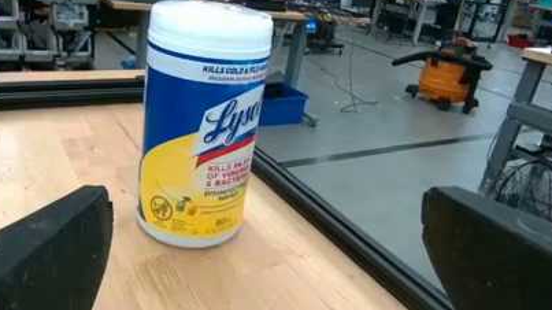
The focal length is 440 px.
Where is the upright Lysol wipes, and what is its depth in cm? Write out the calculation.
Pixel: (204, 125)
Endpoints: (145, 117), (256, 131)
Span in the image = √((256 − 145)² + (131 − 117)²) = 112 px
Real span ≈ 9.6 cm
Distance = focal length × real span / span in the image = 440 × 9.6 / 112 = 37.7 cm
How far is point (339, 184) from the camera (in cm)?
227.1
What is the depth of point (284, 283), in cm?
37.9
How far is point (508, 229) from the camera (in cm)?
7.6
